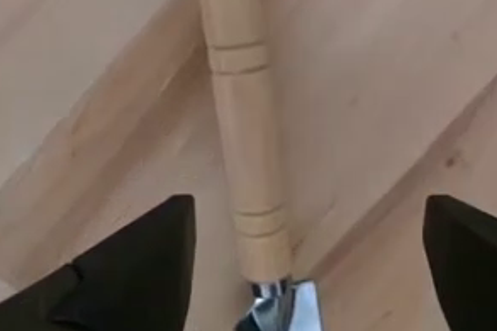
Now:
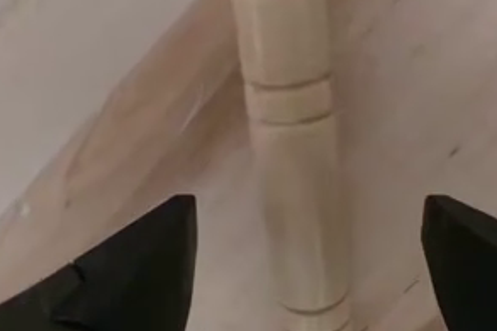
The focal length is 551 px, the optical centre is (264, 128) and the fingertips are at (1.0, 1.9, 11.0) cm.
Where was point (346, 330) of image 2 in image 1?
[283, 232]
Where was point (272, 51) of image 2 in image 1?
[226, 24]
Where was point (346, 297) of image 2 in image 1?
[283, 206]
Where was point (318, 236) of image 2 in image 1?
[260, 154]
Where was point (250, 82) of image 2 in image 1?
[211, 46]
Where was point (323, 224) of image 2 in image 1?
[264, 146]
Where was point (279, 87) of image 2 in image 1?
[231, 47]
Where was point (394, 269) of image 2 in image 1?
[320, 187]
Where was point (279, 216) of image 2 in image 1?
[231, 139]
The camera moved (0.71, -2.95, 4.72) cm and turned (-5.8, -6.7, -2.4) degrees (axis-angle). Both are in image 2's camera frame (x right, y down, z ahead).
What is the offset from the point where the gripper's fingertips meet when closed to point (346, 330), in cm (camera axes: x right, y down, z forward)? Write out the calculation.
In image 1: (283, 232)
Lens distortion: small
With the camera's turn undone = (283, 232) rotated by (5.8, 6.7, 2.4) degrees = (344, 178)
Disparity in y = 178 − 330 = -152 px
Pixels from centre = 178 − 128 = 50 px
Depth = (focal length × move down − pixels from centre × move ahead) ÷ disparity = (551 × (-2.95) − 50 × 4.72) ÷ (-152) = (-1625.45 − 236) ÷ (-152) = -1861.45 ÷ (-152) = 12.2 cm
Right of the camera = (x − centre x) × depth ÷ focal length = (346 − 264) × 12.2 ÷ 551 = 1.8 cm
Down from the camera = (y − centre y) × depth ÷ focal length = (330 − 128) × 12.2 ÷ 551 = 4.5 cm
Offset = (right, down, depth) − fingertips = (1.8, 4.5, 12.2) − (1.0, 1.9, 11.0) = (0.8, 2.6, 1.2) cm
Would closing now pinch that exact spot? no
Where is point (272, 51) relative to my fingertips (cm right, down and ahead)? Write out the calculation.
In image 1: (226, 24)
Lens distortion: small
With the camera's turn undone = (226, 24) rotated by (5.8, 6.7, 2.4) degrees = (296, -35)
Disparity in y = -35 − 51 = -86 px
Pixels from centre = -35 − 128 = -163 px
Depth = (focal length × move down − pixels from centre × move ahead) ÷ disparity = (551 × (-2.95) − (-163) × 4.72) ÷ (-86) = (-1625.45 − (-769.36)) ÷ (-86) = -856.09 ÷ (-86) = 10.0 cm
Right of the camera = (x − centre x) × depth ÷ focal length = (272 − 264) × 10.0 ÷ 551 = 0.1 cm
Down from the camera = (y − centre y) × depth ÷ focal length = (51 − 128) × 10.0 ÷ 551 = -1.4 cm
Offset = (right, down, depth) − fingertips = (0.1, -1.4, 10.0) − (1.0, 1.9, 11.0) = (-0.9, -3.3, -1.0) cm
Would closing now pinch that exact spot? no
